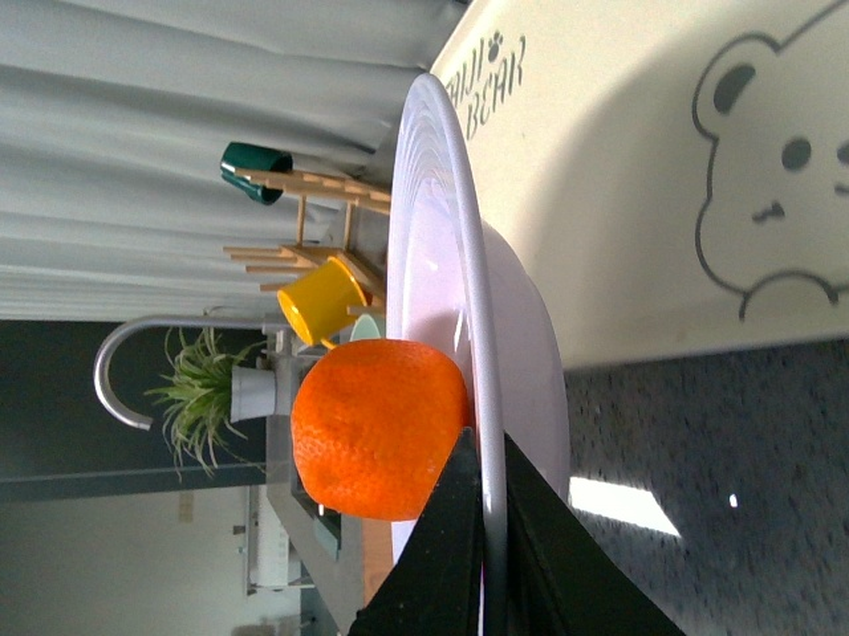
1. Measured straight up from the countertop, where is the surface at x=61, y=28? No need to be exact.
0.29 m.
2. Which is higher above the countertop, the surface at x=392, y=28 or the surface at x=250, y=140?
The surface at x=250, y=140.
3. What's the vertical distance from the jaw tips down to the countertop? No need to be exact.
0.12 m.
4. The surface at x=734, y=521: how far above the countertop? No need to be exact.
0.00 m.
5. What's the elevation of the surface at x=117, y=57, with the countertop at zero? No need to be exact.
0.26 m.
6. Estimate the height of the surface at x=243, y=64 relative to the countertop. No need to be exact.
0.16 m.
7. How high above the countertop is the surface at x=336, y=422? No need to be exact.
0.13 m.
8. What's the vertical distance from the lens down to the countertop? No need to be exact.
0.16 m.
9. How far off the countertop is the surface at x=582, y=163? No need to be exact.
0.00 m.
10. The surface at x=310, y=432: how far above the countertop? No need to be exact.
0.14 m.
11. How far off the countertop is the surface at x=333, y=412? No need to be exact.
0.13 m.
